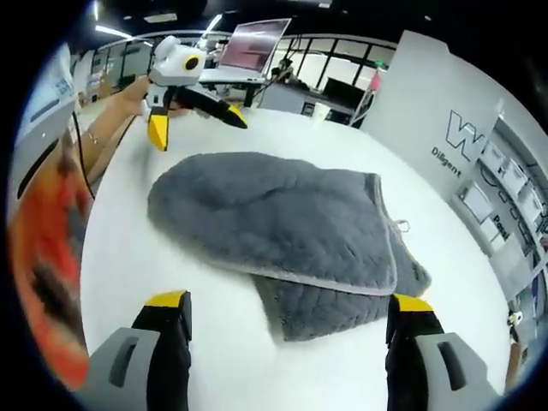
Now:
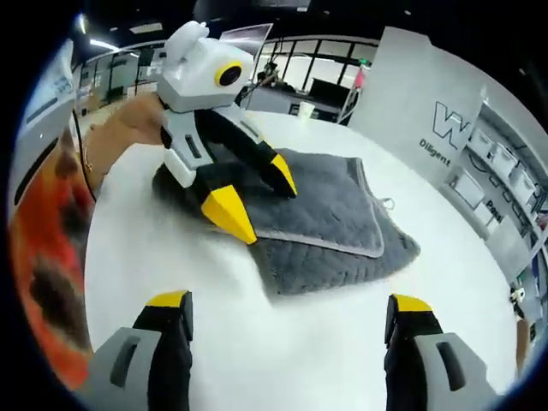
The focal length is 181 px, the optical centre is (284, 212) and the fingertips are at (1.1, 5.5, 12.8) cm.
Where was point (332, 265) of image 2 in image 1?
[344, 311]
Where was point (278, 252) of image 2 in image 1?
[287, 296]
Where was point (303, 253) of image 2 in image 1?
[314, 298]
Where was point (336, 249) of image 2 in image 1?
[349, 292]
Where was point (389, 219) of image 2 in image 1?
[403, 245]
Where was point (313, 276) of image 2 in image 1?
[323, 324]
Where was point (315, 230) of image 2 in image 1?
[330, 271]
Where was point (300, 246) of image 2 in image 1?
[312, 289]
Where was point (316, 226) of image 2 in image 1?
[330, 264]
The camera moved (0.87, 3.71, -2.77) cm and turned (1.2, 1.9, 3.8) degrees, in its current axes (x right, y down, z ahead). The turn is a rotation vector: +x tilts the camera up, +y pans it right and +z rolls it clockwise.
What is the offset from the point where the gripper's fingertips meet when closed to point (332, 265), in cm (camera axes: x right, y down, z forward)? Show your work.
Same point in image 1: (344, 311)
Lens distortion: too large to triangulate
Estimated depth ≈ 17.2 cm
Right of the camera ≈ 4.9 cm
Down from the camera ≈ 5.3 cm
Offset = (right, down, depth) - fingertips = (4.9, 5.3, 17.2) - (1.1, 5.5, 12.8) = (3.8, -0.2, 4.4) cm
If I closed now, would that point be between the fingertips? no
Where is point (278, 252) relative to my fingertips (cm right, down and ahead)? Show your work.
Same point in image 1: (287, 296)
Lens distortion: too large to triangulate
Estimated depth ≈ 17.2 cm
Right of the camera = (x - centre x) * depth / focal length = (278 - 284) * 17.2 / 181 = -0.6 cm
Down from the camera = (y - centre y) * depth / focal length = (252 - 212) * 17.2 / 181 = 3.8 cm
Offset = (right, down, depth) - fingertips = (-0.6, 3.8, 17.2) - (1.1, 5.5, 12.8) = (-1.7, -1.7, 4.4) cm
If I closed now, would that point be between the fingertips? no
